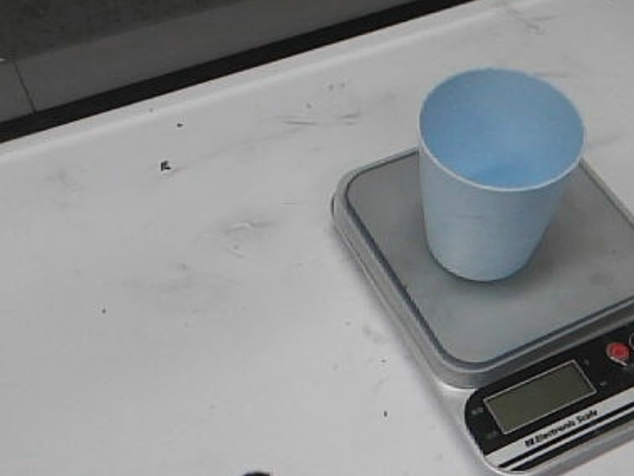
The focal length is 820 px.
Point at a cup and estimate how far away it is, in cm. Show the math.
Pixel: (500, 131)
Edge pixels: (501, 69), (501, 279)
Apparent size = 279 − 69 = 210 px
True size ≈ 10.0 cm
Distance = focal length × true size ÷ apparent size = 820 × 10.0 ÷ 210 = 39.0 cm
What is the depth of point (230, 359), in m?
0.434
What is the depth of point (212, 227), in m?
0.482
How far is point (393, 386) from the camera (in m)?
0.431
